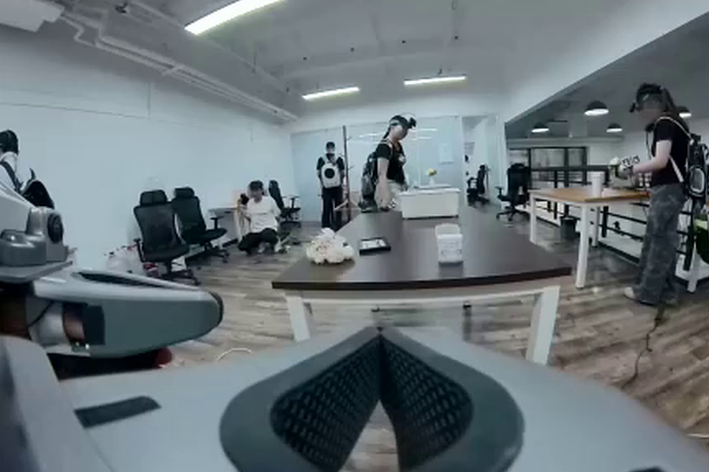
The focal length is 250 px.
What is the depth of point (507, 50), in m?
4.407
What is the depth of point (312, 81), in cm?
554.8
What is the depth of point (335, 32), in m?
3.909
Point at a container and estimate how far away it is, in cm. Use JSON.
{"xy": [450, 241], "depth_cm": 68.2}
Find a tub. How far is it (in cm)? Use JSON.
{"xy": [437, 203], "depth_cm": 139.4}
